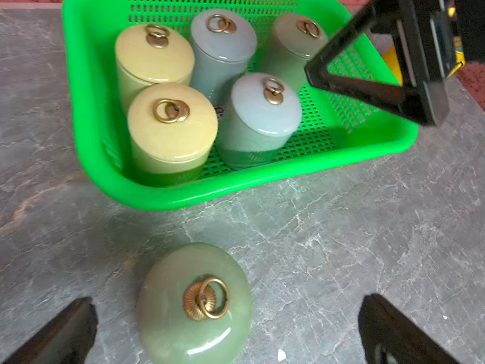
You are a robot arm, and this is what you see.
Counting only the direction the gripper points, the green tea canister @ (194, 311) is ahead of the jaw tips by 5 cm.
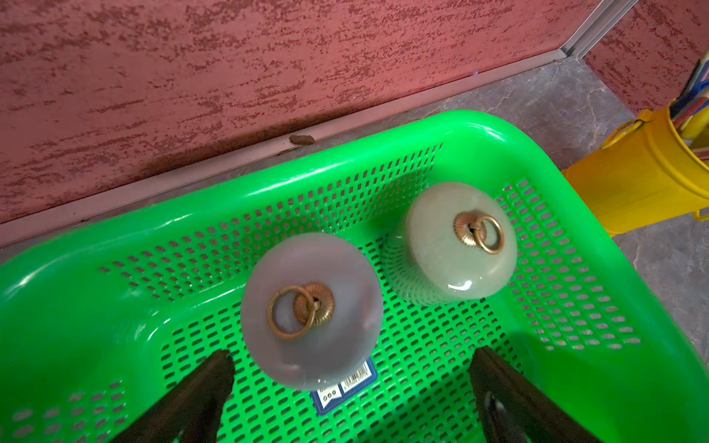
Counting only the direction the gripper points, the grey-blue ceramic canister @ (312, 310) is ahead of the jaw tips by 3 cm.
